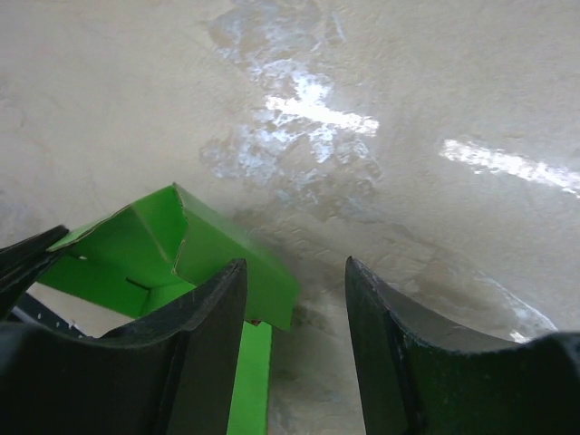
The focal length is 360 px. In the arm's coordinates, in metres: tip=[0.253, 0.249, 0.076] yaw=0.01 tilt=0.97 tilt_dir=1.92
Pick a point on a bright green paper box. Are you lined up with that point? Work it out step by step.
Bright green paper box: pixel (125, 263)
Where the gripper would land, going straight down: (342, 255)
Error right in the image ≈ -0.134 m
Error up in the image ≈ -0.007 m
Image right, in the arm's axes = (cos(yaw), sin(yaw)) = (cos(0.01), sin(0.01)) = (1.000, 0.010)
Image up, in the arm's axes = (-sin(yaw), cos(yaw)) = (-0.010, 1.000)
Move = error right × image right + error up × image up = -0.134 × (1.000, 0.010) + (-0.007) × (-0.010, 1.000) = (-0.134, -0.008) m
Goal = tip + move = (0.253, 0.249) + (-0.134, -0.008) = (0.119, 0.241) m
Length of the move = √((-0.134)² + (-0.008)²) = 0.134 m
Lined up (within 0.02 m)? 0.134 ≥ 0.02, so no
